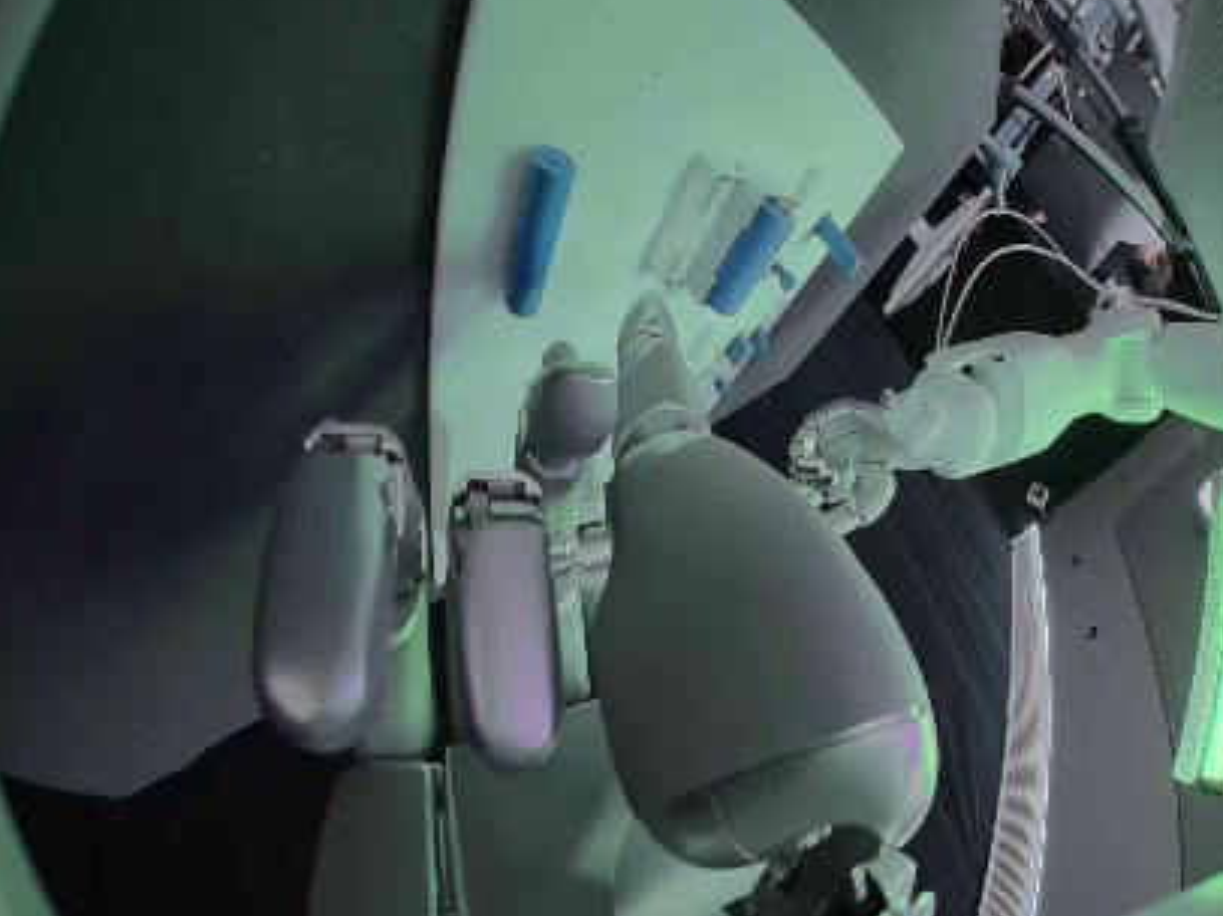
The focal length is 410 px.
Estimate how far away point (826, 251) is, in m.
0.366
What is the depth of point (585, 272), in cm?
17.0
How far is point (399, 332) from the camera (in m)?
0.125
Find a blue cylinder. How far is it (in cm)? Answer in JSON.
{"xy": [549, 173], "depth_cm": 10.3}
